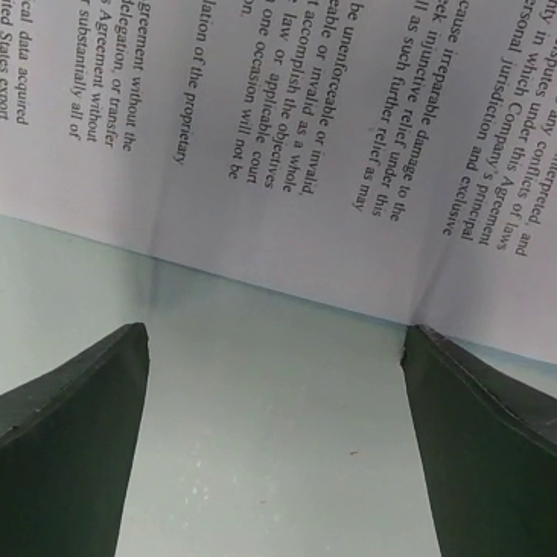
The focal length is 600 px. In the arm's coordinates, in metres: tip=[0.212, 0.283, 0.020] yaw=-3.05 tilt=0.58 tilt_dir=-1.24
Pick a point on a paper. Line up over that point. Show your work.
Paper: pixel (318, 85)
Spot straight below the gripper: (274, 338)
Error right in the picture: about 0.011 m
Error up in the picture: about 0.061 m
Picture right, in the arm's axes = (cos(yaw), sin(yaw)) = (cos(-3.05), sin(-3.05)) = (-0.996, -0.091)
Picture up, in the arm's axes = (-sin(yaw), cos(yaw)) = (0.091, -0.996)
Move = error right * picture right + error up * picture up = 0.011 * (-0.996, -0.091) + 0.061 * (0.091, -0.996) = (-0.005, -0.062) m
Target = tip + move = (0.212, 0.283) + (-0.005, -0.062) = (0.207, 0.221) m
Length of the move = sqrt((-0.005)^2 + (-0.062)^2) = 0.062 m
Already lined up (within 0.02 m)? 0.062 >= 0.02, so no
